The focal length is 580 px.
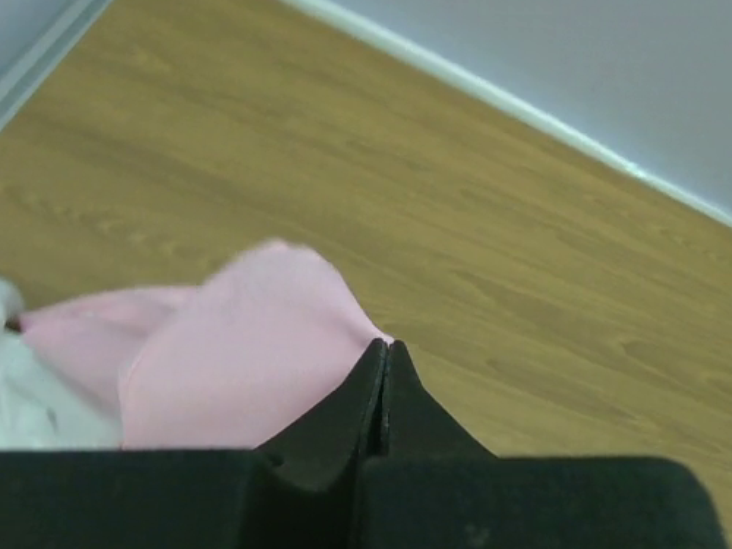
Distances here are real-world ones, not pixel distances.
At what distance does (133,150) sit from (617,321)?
0.462 metres

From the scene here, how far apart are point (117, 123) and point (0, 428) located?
0.274m

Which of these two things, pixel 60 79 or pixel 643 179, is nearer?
pixel 60 79

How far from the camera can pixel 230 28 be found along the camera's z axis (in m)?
0.552

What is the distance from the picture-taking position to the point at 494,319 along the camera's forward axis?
1.645ft

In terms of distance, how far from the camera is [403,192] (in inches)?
20.92

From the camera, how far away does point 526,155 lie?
2.020 ft

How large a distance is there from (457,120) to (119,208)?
0.344m

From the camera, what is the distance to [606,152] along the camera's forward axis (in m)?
0.671

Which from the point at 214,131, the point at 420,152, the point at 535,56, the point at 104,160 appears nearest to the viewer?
the point at 104,160

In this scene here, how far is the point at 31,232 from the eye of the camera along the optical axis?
40.3 cm

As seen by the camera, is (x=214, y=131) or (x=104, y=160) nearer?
(x=104, y=160)

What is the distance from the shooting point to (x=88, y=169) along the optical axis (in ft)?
1.439

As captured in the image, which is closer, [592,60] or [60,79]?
[60,79]

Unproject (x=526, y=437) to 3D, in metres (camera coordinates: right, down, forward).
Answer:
(0.131, 0.133, 0.459)

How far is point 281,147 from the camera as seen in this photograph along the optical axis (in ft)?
1.667

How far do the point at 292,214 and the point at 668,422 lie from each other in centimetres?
39.5

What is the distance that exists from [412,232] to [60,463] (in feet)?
1.594

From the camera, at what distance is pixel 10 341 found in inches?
11.34

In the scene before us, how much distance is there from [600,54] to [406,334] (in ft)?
1.220

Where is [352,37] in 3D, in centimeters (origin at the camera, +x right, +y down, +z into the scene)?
(-1.4, -24.9, 60.6)

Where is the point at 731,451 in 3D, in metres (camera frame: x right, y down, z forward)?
(0.355, 0.172, 0.524)

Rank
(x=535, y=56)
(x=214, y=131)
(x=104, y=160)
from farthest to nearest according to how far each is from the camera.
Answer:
(x=535, y=56), (x=214, y=131), (x=104, y=160)
